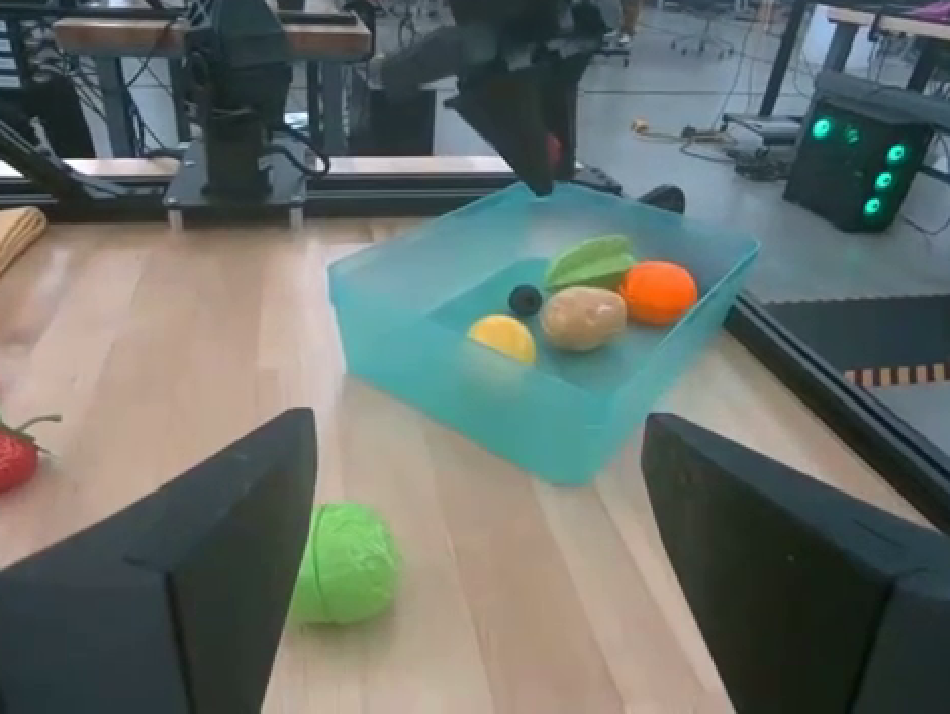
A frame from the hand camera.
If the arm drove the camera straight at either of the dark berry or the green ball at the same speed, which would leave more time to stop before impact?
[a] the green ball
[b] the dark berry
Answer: b
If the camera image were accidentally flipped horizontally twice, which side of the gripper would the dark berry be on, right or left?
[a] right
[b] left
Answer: a
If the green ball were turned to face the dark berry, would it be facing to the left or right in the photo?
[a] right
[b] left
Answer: a
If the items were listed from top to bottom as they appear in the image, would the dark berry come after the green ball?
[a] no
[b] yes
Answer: a
